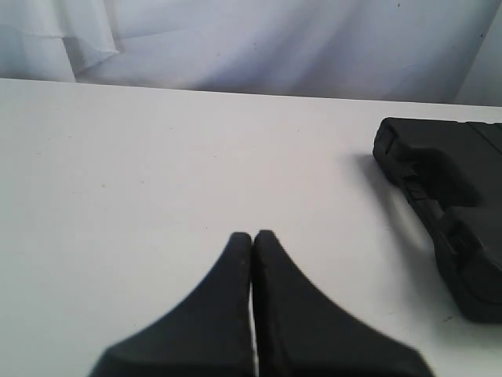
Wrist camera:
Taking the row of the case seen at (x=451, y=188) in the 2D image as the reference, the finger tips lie below it.
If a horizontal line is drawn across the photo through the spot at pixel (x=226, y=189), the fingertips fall below it.
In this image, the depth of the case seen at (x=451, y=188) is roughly 39.8 cm.
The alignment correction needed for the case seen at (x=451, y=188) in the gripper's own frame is 20.5 cm to the right and 8.5 cm down.
